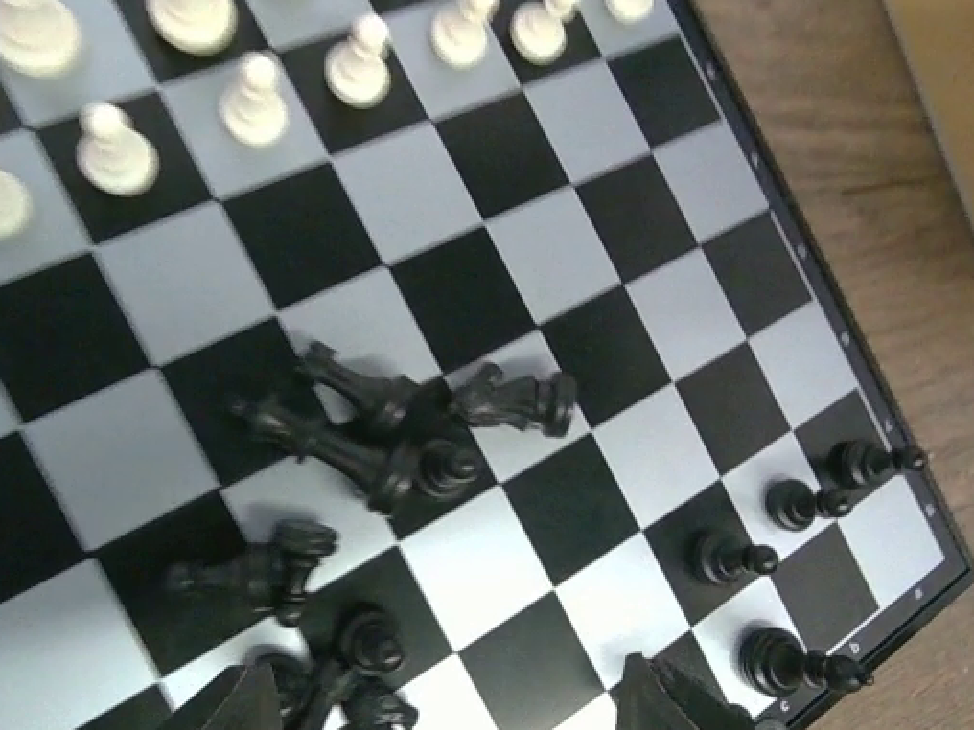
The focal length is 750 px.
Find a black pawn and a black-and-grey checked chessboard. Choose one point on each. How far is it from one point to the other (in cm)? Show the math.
Black pawn: at (794, 502), depth ~ 21.8 cm
Black-and-grey checked chessboard: at (581, 215), depth ~ 21.7 cm
Difference across the image ~ 10.4 cm
Depth difference = 21.8 - 21.7 = 0.1 cm
Distance = sqrt(difference across the image**2 + depth difference**2) = sqrt(10.4**2 + 0.1**2) = 10.4 cm
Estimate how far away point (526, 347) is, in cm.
20.6
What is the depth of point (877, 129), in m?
0.28
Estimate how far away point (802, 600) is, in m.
0.23
